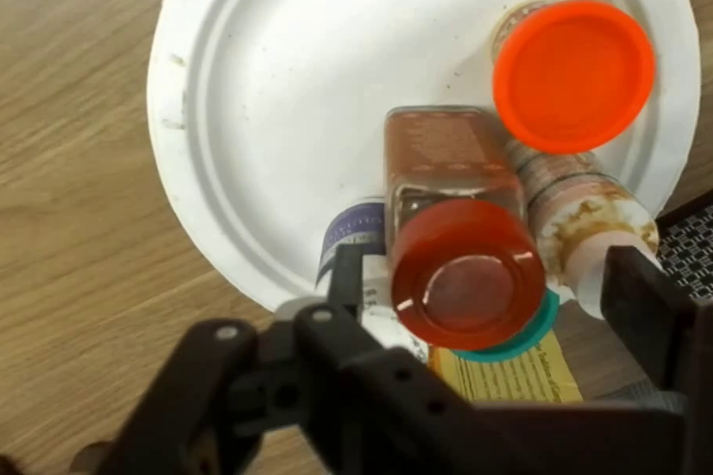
Is the red lid near (469, 272) small enough across to fit a 60 millimetres opening? -> yes
How much distance separates the camera from the red lid near (469, 272)? -> ~155 millimetres
